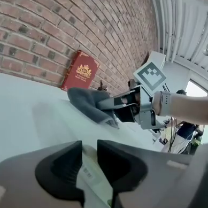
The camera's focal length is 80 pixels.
Say the depth of point (163, 95). (in cm)
17.7 cm
For the cloth at (87, 103) and point (46, 86), which is farther from the camera?
point (46, 86)
Nearer to camera: point (116, 107), or point (148, 105)?
point (148, 105)
What distance is point (46, 55) from the camera at (cm)?
31.8 cm
Point (127, 31) and point (114, 115): which is further from the camera?
point (127, 31)
